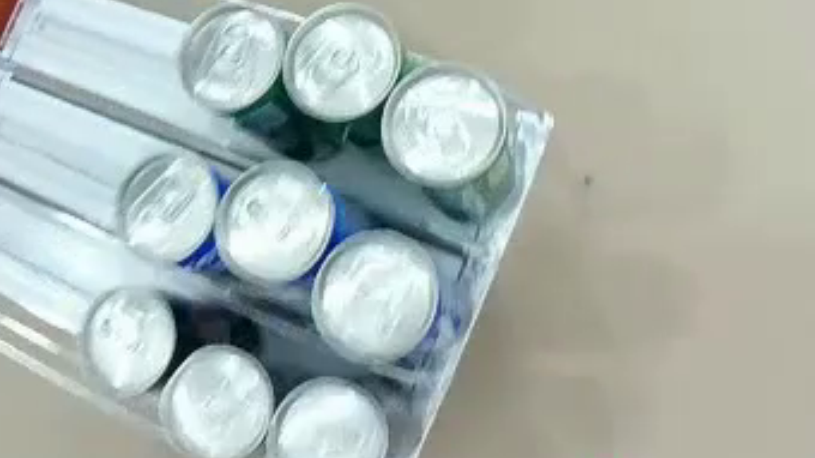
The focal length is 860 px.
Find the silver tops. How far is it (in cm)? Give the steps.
Location: (279, 226)
Opposite edges: (216, 223), (331, 223)
Apparent span = 331 - 216 = 115 px
Physical span ≈ 5.1 cm
Distance = focal length × physical span / apparent span = 860 × 5.1 / 115 = 38.1 cm
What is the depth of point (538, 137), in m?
0.478
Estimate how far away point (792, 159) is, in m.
0.451
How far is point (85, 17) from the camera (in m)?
0.563
